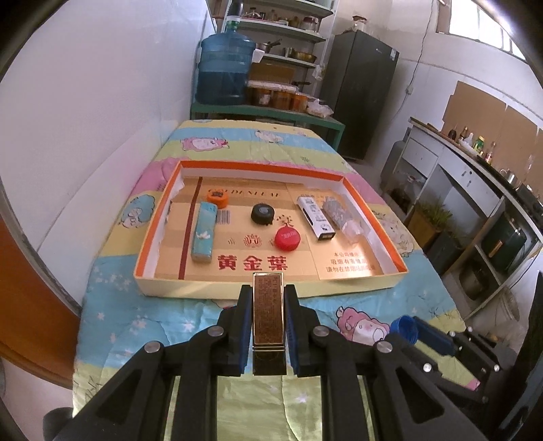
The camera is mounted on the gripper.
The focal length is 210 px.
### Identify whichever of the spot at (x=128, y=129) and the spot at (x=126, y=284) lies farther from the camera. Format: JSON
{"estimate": "spot at (x=128, y=129)"}

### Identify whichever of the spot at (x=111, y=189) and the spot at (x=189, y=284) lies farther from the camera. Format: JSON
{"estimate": "spot at (x=111, y=189)"}

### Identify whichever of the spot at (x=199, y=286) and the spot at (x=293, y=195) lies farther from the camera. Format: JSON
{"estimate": "spot at (x=293, y=195)"}

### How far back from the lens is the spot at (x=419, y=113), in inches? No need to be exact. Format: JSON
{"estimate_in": 54}

